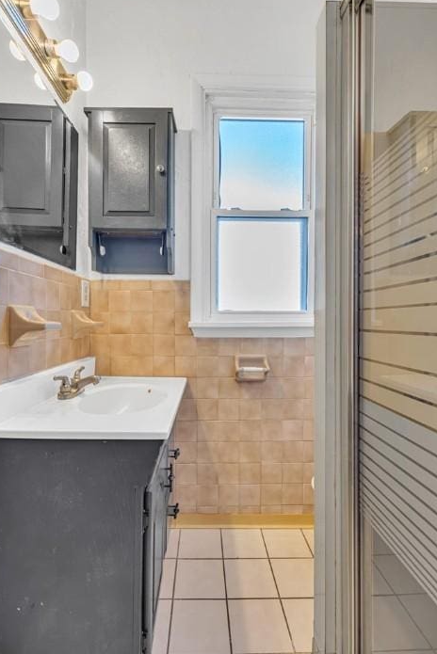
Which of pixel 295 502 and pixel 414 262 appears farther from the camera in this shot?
pixel 295 502

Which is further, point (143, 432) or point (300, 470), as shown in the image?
point (300, 470)

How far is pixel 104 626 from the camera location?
3.44 feet

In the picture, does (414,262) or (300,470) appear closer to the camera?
(414,262)

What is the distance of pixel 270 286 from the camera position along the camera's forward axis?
6.82ft

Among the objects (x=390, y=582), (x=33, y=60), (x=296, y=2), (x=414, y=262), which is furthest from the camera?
(x=296, y=2)

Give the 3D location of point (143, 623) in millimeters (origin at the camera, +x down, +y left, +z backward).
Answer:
(848, 215, -1058)

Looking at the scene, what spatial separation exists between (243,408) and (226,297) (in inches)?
24.6

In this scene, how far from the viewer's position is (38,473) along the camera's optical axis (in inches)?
40.8

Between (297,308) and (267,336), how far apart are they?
251 millimetres

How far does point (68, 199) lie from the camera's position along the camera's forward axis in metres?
1.64

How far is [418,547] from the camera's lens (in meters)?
0.80

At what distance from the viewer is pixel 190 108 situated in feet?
6.39

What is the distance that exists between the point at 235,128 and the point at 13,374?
5.62 ft

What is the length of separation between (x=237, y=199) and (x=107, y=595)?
1.85m

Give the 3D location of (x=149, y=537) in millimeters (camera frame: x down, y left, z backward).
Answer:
(608, 200, -1064)

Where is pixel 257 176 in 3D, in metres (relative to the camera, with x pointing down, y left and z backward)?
(-0.85, -0.22, -2.07)

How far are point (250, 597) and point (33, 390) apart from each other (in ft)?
3.96

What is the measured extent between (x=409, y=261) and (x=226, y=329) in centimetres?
122

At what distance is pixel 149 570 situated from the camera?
108 cm

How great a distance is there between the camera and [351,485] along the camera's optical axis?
3.54 feet

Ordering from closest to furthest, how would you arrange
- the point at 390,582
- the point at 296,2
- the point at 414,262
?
the point at 414,262
the point at 390,582
the point at 296,2

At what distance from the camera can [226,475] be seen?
2.02 m
